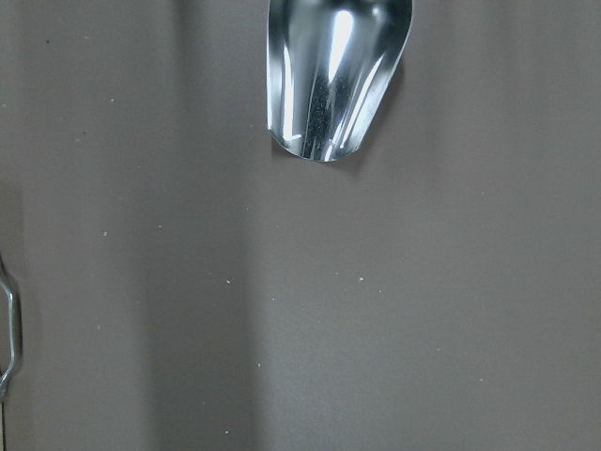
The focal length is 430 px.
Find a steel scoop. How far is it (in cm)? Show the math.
Pixel: (334, 51)
Edge pixels: (268, 80), (389, 80)
Apparent size = 389 − 268 = 121 px
Actual size ≈ 8.5 cm
Distance = focal length × actual size ÷ apparent size = 430 × 8.5 ÷ 121 = 30.2 cm
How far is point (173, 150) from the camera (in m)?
0.336
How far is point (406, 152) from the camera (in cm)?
33.2
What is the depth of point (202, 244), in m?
0.338
